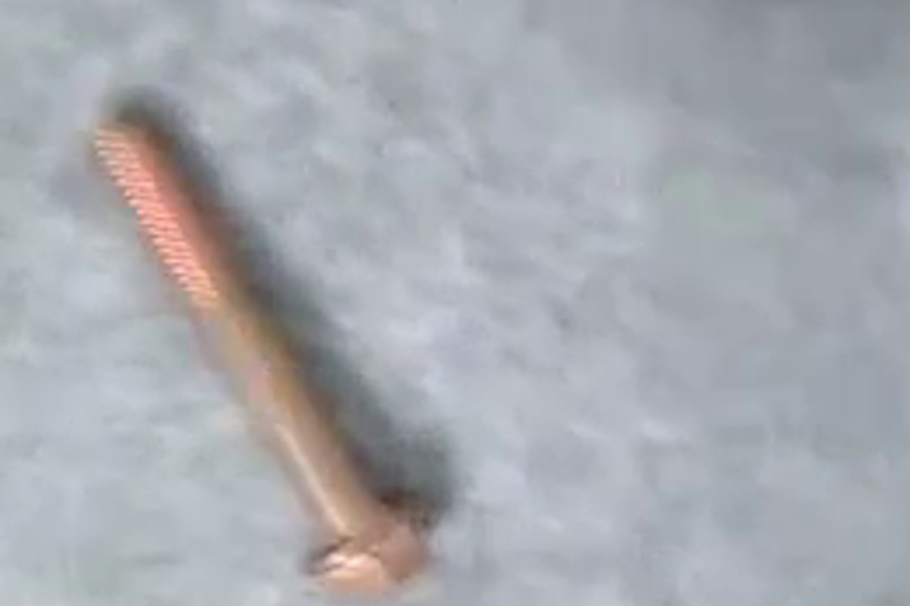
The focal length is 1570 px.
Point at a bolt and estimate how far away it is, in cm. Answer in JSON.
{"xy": [376, 541], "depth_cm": 22.4}
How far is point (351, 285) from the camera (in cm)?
22.2
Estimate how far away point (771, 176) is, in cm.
21.3
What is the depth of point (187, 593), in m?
0.239
